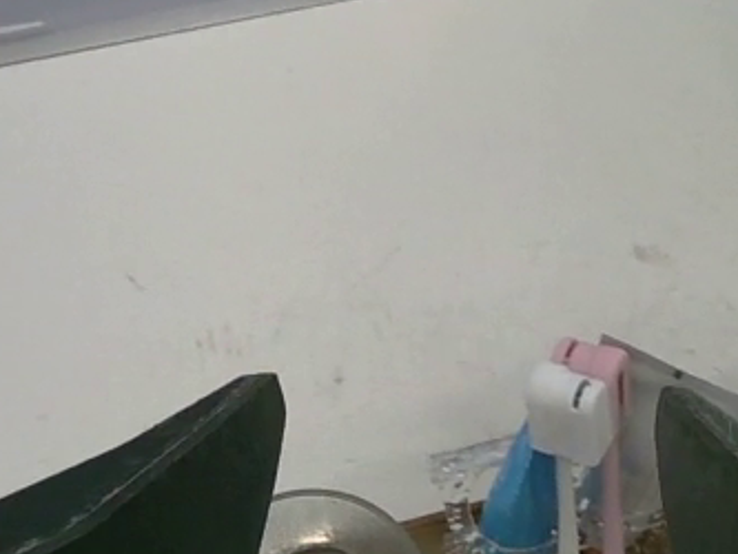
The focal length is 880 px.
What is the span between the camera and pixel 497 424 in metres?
0.45

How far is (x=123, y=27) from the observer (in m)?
0.63

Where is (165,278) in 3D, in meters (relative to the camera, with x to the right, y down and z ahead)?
(-0.113, 0.001, 0.515)

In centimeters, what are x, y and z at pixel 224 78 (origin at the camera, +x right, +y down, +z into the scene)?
(-9.2, -13.0, 59.4)

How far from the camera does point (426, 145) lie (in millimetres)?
553

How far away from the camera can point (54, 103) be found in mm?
592

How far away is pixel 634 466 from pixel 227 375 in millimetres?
253

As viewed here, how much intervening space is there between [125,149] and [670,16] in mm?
380

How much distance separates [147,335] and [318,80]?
0.673 ft

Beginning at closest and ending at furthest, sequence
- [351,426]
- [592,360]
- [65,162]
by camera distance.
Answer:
[592,360], [351,426], [65,162]

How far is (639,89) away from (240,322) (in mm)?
300

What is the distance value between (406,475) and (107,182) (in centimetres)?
26.0

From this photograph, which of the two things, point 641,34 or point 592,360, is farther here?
point 641,34

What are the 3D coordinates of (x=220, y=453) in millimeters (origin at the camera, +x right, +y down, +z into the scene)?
(-20, 24, 120)

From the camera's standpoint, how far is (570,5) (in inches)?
24.11

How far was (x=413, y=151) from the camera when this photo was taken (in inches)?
21.72

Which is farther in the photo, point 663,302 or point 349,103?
point 349,103

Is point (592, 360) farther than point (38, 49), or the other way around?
point (38, 49)

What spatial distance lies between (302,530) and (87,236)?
282mm

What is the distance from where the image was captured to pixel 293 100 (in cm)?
58.0

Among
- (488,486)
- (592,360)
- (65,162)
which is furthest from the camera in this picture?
(65,162)

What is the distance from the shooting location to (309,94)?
58.2cm

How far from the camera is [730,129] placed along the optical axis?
21.47 inches
